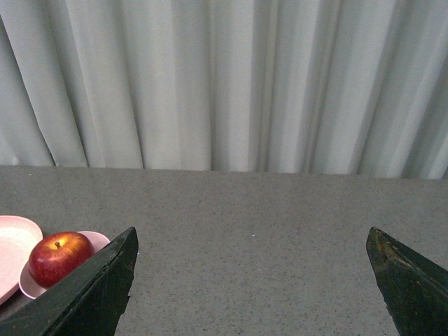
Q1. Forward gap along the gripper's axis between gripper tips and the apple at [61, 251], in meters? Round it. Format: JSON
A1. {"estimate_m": 0.18}

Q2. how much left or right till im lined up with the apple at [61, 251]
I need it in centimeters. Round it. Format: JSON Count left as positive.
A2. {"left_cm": 22}

